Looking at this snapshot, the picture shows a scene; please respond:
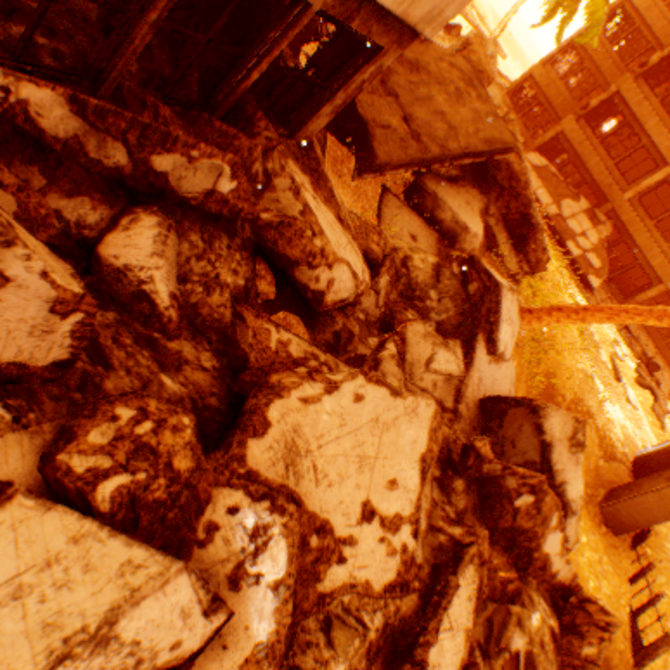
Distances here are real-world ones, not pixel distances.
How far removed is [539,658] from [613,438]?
16919mm

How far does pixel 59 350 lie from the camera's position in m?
3.68

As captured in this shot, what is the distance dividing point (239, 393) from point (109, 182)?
6.87 ft

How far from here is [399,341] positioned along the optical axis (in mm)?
7135

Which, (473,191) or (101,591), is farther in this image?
(473,191)

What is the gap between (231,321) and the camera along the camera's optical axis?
5328 millimetres

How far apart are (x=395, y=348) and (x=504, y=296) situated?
2.11 m

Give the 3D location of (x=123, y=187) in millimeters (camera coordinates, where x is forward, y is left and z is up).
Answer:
(4720, 1817, 1268)

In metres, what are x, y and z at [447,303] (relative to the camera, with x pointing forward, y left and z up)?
(8.03, -1.62, 0.46)

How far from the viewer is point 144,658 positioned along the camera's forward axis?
3.11 m

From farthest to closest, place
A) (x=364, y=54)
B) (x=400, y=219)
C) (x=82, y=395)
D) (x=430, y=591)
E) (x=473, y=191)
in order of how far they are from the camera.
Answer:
(x=473, y=191)
(x=400, y=219)
(x=364, y=54)
(x=430, y=591)
(x=82, y=395)

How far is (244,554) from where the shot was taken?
3.88m

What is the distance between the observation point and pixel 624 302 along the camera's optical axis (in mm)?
29198

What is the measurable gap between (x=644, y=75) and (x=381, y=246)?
26.6m

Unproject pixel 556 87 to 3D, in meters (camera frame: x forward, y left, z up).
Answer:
(33.70, -13.42, 15.06)

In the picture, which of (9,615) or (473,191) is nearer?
(9,615)

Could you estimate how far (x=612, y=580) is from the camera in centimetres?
1697

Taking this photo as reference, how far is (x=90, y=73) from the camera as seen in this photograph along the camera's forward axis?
450 cm

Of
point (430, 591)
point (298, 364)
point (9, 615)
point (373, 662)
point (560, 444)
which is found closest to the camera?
point (9, 615)

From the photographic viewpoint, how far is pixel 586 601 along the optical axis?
6.69 m

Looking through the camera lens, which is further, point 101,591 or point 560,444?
point 560,444

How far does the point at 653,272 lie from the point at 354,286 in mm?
27638

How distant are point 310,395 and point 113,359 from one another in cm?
159
